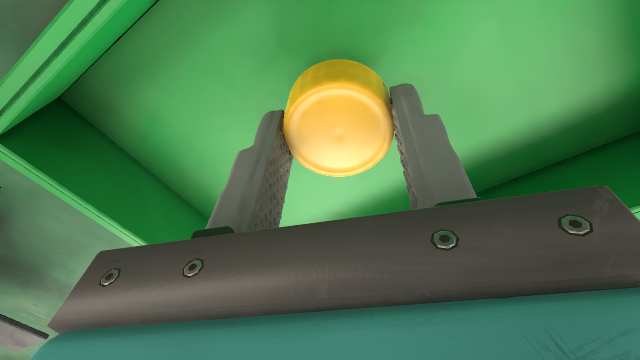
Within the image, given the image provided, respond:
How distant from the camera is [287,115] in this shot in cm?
13.1

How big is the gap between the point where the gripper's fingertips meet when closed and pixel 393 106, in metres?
0.029

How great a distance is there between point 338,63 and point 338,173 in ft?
0.155

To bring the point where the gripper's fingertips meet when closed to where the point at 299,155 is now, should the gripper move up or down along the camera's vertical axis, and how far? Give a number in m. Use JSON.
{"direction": "down", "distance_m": 0.018}

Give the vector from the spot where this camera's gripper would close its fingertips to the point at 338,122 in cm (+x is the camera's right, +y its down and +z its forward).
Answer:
(-0.1, 0.6, -1.8)

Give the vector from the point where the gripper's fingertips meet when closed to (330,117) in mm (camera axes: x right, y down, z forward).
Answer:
(-5, 4, -19)

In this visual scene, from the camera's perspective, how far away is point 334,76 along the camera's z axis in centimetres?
12.5

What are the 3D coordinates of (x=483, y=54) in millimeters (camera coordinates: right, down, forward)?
(81, -62, 161)

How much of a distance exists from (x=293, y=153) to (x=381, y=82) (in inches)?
1.90

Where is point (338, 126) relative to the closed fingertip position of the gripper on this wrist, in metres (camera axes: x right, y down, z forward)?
(-0.001, 0.007, -0.016)

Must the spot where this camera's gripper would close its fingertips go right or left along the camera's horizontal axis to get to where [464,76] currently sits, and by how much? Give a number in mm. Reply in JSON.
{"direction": "right", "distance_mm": 66}

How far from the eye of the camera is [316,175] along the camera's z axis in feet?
0.708

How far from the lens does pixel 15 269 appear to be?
0.318 meters

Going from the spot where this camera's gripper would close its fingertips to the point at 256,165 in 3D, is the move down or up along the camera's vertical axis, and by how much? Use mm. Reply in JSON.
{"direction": "down", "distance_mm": 24}

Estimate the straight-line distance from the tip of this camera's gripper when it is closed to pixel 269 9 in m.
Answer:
0.061

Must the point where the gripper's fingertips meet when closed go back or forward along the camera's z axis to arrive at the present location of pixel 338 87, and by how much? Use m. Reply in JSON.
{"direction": "back", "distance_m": 0.027}

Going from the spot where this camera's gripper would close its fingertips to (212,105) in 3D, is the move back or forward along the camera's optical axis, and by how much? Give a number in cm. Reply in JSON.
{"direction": "forward", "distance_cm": 3.7}

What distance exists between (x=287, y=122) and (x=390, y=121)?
4.2 centimetres

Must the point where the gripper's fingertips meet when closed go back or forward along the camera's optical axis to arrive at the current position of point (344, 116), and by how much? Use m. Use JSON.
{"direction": "back", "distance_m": 0.019}

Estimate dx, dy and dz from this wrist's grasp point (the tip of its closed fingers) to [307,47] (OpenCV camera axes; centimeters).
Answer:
(-1.5, -3.8, 1.4)
